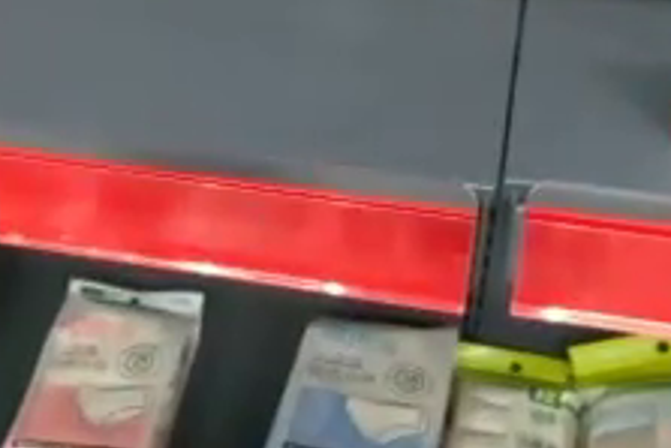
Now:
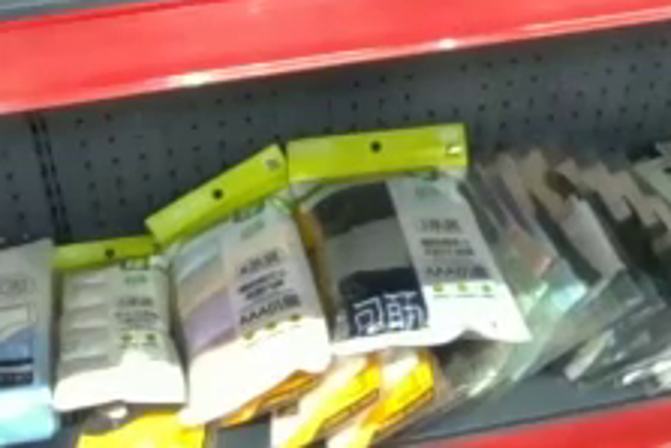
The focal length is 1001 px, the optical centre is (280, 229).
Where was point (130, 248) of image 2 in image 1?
[541, 371]
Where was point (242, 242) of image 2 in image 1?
out of view
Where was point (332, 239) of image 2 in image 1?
out of view
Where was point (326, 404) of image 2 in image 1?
out of view
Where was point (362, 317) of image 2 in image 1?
out of view
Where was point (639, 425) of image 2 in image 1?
out of view
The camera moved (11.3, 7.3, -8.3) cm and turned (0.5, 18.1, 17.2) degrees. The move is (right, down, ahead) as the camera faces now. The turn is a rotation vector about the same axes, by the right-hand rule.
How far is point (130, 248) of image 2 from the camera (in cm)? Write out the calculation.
In image 1: (541, 371)
Lens distortion: small
Without the rotation = (541, 371) rotated by (-0.5, -18.1, -17.2) degrees = (254, 340)
Shift in x = 254 - 130 = 124 px
Pixels from centre = 254 - 280 = -26 px
Depth = (focal length × move right - pixels from centre × move ahead) / shift = (1001 × 11.3 - (-26) × (-8.3)) / 124 = (11311.3 - 215.8) / 124 = 11095.5 / 124 = 89.5 cm
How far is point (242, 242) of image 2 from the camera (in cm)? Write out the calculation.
In image 1: out of view, so can't triangulate
Depth ≈ 80.8 cm
